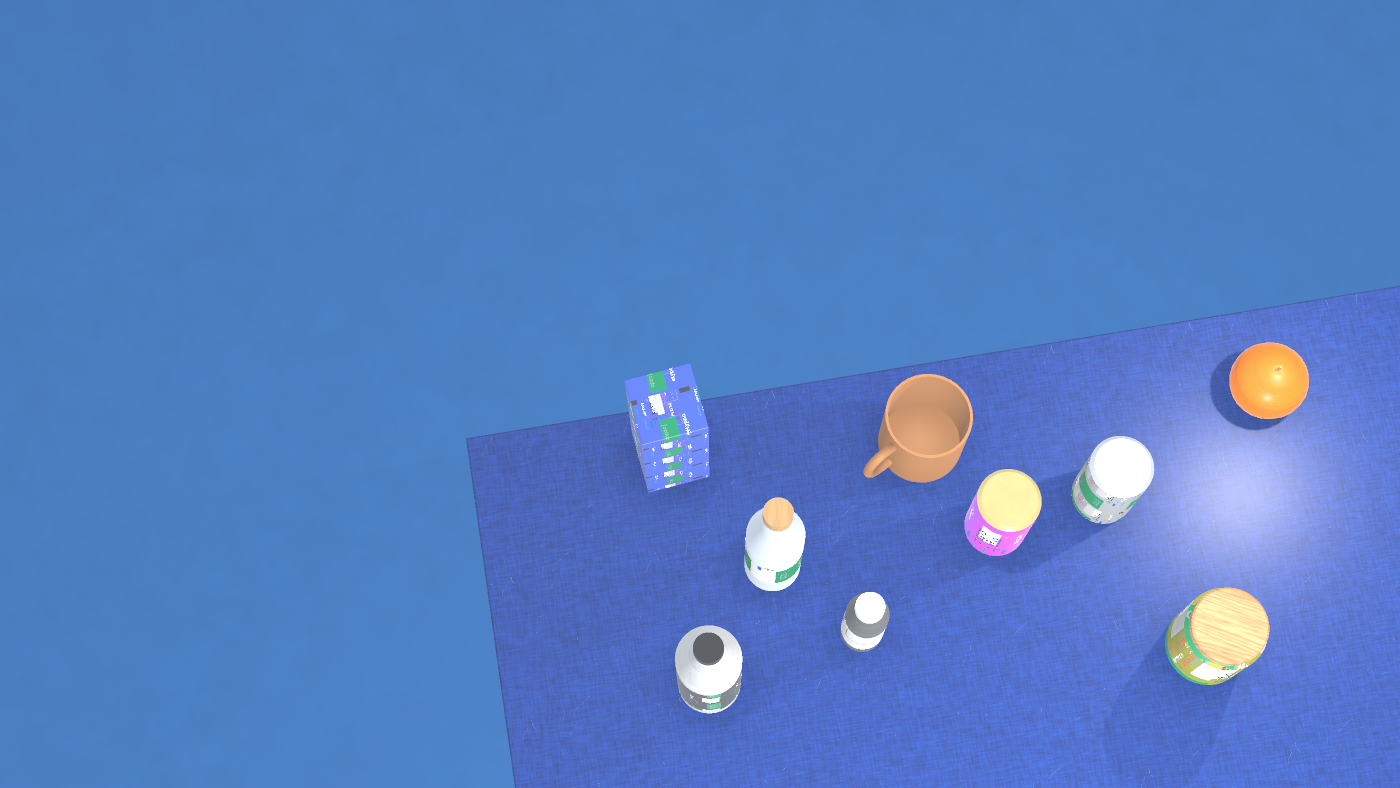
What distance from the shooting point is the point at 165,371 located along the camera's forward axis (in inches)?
126.97

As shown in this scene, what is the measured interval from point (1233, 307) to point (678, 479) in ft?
4.488

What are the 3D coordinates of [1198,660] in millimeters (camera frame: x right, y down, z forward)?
(504, 269, 2075)

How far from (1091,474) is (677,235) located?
51.23 inches

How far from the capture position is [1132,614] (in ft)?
7.161

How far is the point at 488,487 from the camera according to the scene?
222.9 cm

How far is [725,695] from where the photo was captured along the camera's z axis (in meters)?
2.067

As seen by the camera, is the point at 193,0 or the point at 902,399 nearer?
the point at 902,399

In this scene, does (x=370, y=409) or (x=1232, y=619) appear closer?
(x=1232, y=619)

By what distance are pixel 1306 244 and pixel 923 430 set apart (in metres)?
1.289

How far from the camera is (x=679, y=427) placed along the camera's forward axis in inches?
80.61

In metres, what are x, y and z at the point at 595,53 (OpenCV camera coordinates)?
(-0.172, -0.560, 3.380)

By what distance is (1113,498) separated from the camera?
210.6 centimetres

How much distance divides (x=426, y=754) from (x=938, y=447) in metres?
1.153

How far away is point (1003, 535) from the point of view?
82.97 inches

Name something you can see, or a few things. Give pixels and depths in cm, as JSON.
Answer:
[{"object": "bottle", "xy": [708, 668], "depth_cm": 199.1}]

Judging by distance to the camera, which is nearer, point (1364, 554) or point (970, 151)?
point (1364, 554)

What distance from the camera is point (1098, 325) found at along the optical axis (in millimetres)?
3234
